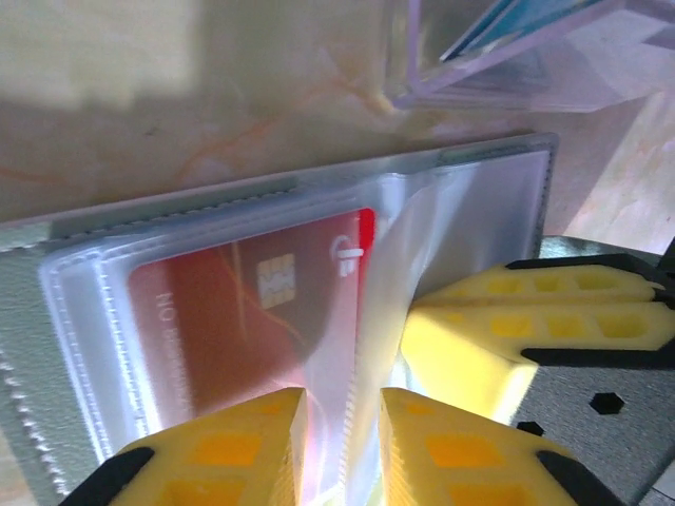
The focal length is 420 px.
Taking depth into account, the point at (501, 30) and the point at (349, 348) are 7.9 centimetres apart.
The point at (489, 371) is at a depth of 9.5 centimetres.
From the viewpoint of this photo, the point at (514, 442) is 6.6 centimetres away.
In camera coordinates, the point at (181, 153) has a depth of 7.4 centimetres.
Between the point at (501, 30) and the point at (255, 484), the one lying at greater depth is the point at (501, 30).
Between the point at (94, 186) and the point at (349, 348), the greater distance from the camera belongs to the point at (349, 348).
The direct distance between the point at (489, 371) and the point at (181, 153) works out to 8.0 centimetres.
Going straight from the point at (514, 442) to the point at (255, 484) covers 4.1 centimetres.
